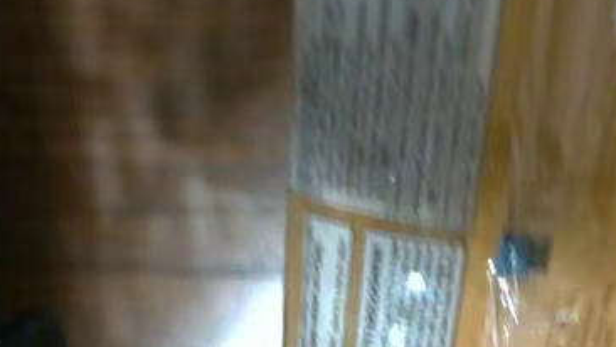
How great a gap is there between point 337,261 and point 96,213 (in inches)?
2.93

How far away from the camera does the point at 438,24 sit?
0.088 metres

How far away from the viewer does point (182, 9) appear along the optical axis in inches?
5.18

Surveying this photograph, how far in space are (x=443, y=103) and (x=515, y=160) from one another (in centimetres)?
1.7

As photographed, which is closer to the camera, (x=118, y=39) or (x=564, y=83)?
(x=564, y=83)

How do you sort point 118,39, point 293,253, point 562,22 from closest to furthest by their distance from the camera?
point 562,22 → point 293,253 → point 118,39

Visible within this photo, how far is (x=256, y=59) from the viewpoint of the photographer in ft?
0.430

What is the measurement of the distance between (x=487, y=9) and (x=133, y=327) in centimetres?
12.6

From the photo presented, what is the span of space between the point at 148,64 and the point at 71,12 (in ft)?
0.071

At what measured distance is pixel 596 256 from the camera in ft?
0.319

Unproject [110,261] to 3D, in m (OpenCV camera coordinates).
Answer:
(-0.051, 0.023, 0.154)

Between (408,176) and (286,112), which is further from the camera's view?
(286,112)

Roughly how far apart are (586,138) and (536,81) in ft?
0.047

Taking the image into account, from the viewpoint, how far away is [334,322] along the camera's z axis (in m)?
0.111

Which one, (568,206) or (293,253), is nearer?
(568,206)

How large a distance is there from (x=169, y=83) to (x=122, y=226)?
4.1cm

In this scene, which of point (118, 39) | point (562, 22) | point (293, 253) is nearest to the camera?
point (562, 22)

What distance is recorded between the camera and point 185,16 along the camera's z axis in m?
0.132

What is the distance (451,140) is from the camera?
93mm

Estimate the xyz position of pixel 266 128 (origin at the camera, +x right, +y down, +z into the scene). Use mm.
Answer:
(-9, -11, 135)

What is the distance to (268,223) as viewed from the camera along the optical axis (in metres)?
0.142

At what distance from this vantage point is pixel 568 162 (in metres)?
0.092

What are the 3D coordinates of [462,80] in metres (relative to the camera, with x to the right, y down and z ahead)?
(0.026, -0.016, 0.090)
